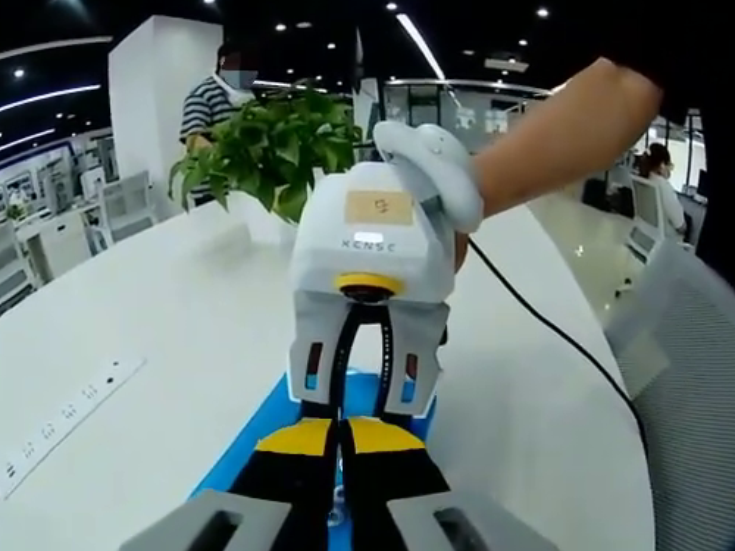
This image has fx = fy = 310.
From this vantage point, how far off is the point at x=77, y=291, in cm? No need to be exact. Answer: 47 centimetres
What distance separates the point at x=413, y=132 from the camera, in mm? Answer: 117 millimetres
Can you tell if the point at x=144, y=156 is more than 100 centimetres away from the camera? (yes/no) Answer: Yes
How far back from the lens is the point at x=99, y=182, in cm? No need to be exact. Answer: 217 centimetres
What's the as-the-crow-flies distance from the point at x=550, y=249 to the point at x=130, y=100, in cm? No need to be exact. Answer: 364 centimetres
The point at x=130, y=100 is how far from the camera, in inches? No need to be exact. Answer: 83 inches
